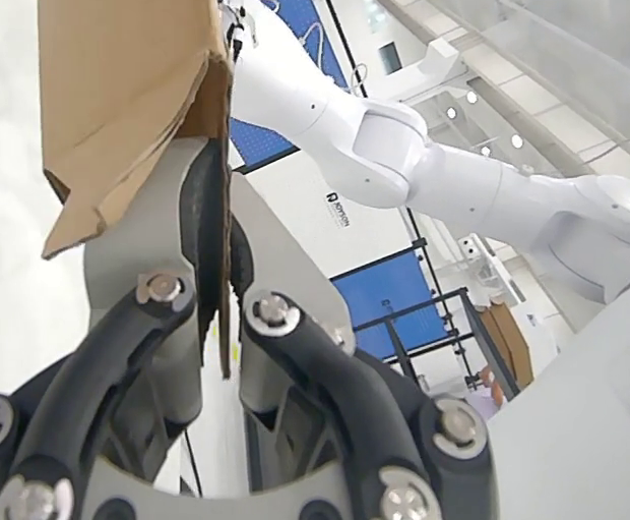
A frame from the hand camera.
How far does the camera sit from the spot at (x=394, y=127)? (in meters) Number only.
0.537
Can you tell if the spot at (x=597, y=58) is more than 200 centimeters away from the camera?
yep
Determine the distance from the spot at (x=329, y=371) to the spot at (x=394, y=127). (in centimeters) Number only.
49.1
